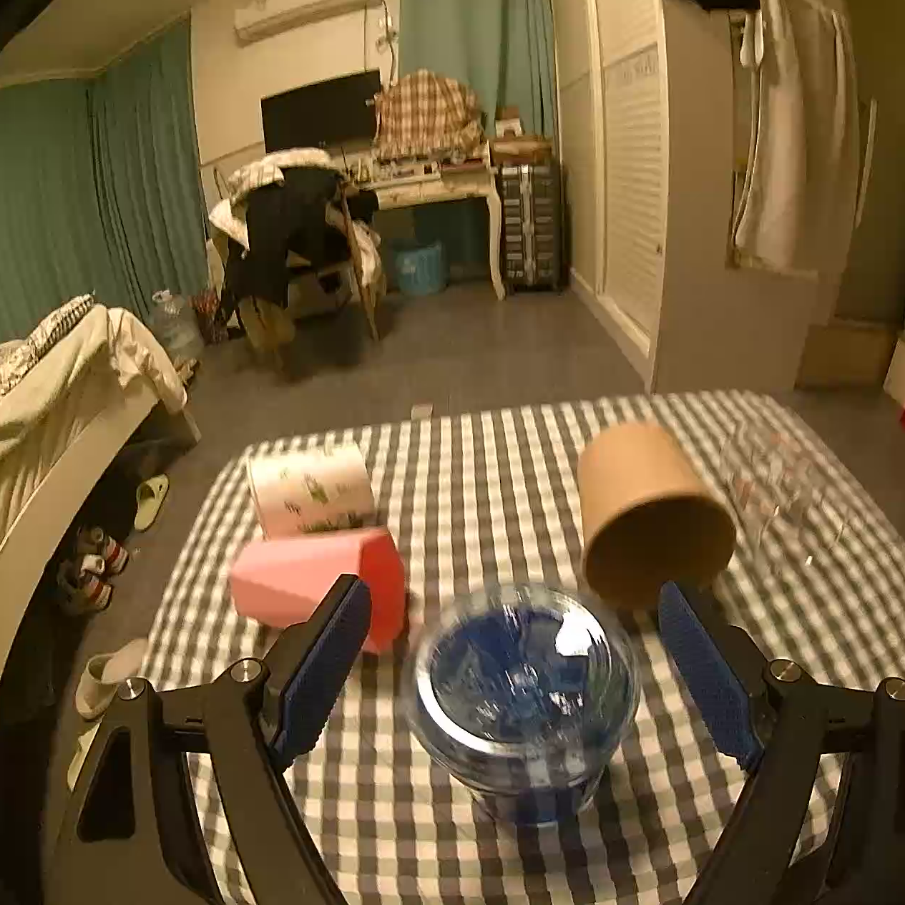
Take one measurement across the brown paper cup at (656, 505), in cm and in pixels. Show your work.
Physical span ≈ 6.5 cm
Edge pixels: (584, 536), (704, 486)
Span in pixels = √((704 − 584)² + (536 − 486)²) = 130 px
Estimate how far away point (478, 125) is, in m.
1.896
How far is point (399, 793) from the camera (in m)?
0.164
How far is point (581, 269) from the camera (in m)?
2.108
